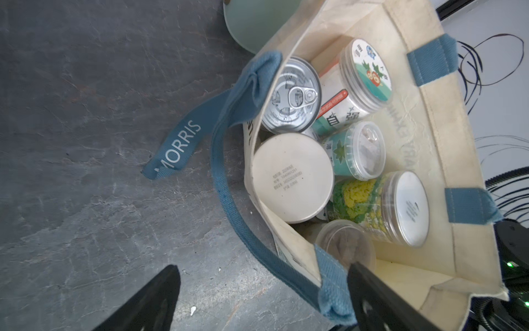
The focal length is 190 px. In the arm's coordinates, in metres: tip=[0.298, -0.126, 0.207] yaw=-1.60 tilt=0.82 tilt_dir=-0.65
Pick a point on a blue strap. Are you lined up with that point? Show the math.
Blue strap: at (432, 60)
Spot straight below the gripper: (188, 227)
Offset right in the image ~ 0.201 m
Offset up in the image ~ 0.175 m
Image right, in the arm's axes = (cos(yaw), sin(yaw)) = (cos(-1.60), sin(-1.60)) = (-0.029, -1.000)
Image up, in the arm's axes = (-sin(yaw), cos(yaw)) = (1.000, -0.029)
Move = offset right * image right + offset up * image up = 0.201 * (-0.029, -1.000) + 0.175 * (1.000, -0.029) = (0.169, -0.206) m
Goal = tip + move = (0.298, -0.126) + (0.169, -0.206) = (0.467, -0.332) m
Length of the move = sqrt(0.169**2 + (-0.206)**2) = 0.266 m
Lined up (within 0.02 m)? 0.266 >= 0.02, so no
